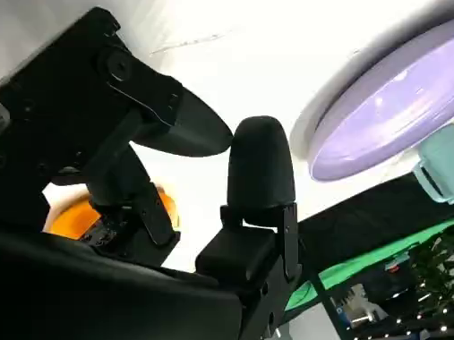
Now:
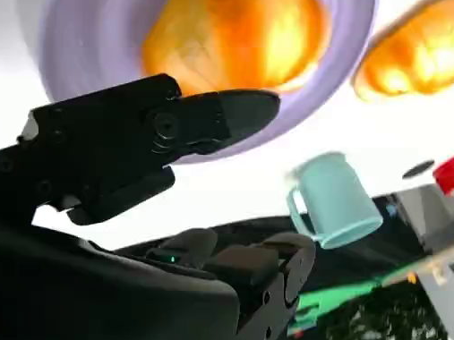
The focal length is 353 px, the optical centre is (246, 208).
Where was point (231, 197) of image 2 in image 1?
[364, 177]
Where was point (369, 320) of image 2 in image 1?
[452, 243]
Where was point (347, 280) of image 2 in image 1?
[446, 216]
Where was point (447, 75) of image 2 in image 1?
out of view
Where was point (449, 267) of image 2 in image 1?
out of view
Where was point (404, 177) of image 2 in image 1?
out of view
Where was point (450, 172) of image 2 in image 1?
out of view
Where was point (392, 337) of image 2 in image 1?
out of view
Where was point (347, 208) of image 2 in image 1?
out of view
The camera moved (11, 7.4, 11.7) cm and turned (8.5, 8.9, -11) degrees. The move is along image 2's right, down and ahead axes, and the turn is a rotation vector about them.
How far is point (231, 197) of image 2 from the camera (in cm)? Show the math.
Same point in image 1: (364, 177)
Lens distortion: small
Without the rotation = (364, 177) rotated by (-8.5, -8.9, 11) degrees = (305, 247)
Parallax in x = 305 - 231 = 74 px
Pixels from centre = 305 - 246 = 59 px
Depth = (focal length · move right - pixels from centre · move ahead) / parallax = (353 · 11 - 59 · 11.7) / 74 = (3883 - 690.3) / 74 = 3192.7 / 74 = 43.1 cm
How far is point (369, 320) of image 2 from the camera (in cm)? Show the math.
Same point in image 1: (452, 243)
Lens distortion: small
Without the rotation = (452, 243) rotated by (-8.5, -8.9, 11) degrees = (375, 325)
Parallax in x = 375 - 369 = 6 px, too small to triangulate
Depth ≈ 370.0 cm
